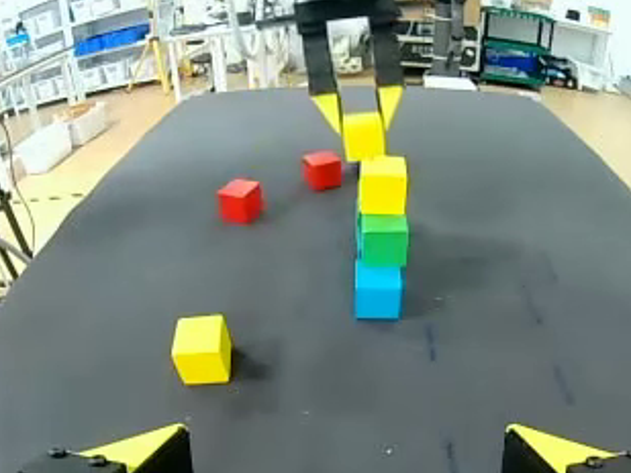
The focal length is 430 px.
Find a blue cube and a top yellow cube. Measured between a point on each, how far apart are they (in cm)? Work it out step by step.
Blue cube: at (378, 286), depth ≈ 28.1 cm
Top yellow cube: at (382, 178), depth ≈ 27.2 cm
Gap across the image ≈ 7.0 cm
Depth gap = 28.1 - 27.2 = 0.9 cm
Straight-line distance = sqrt(gap across the image^2 + depth gap^2) = sqrt(7.0^2 + 0.9^2) = 7.1 cm
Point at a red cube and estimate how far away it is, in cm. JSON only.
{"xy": [241, 194], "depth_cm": 37.5}
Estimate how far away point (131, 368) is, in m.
0.259
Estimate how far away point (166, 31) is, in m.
3.447
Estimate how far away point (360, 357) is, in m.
0.272
